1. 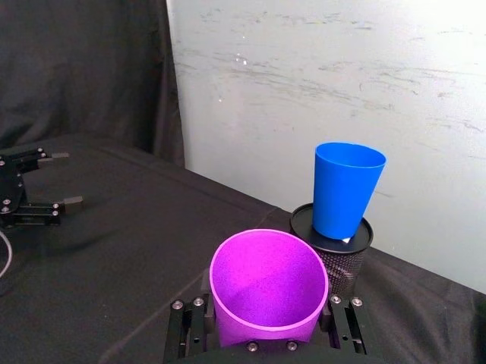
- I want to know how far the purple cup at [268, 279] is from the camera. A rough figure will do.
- 17 cm
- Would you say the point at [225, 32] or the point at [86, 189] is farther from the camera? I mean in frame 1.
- the point at [225, 32]
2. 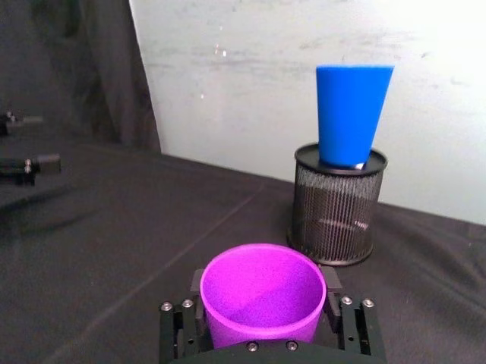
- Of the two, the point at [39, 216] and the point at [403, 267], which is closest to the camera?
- the point at [403, 267]
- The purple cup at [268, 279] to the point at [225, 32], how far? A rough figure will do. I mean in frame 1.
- 76 cm
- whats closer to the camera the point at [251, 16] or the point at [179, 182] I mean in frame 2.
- the point at [179, 182]
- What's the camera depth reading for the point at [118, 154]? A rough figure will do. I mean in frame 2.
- 61 cm
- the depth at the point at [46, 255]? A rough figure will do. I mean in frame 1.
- 39 cm
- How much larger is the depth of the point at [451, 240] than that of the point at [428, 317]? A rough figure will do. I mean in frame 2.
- 9 cm
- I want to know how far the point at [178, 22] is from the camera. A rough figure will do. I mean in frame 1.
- 88 cm
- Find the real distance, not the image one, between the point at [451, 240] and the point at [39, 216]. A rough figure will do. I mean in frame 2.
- 49 cm
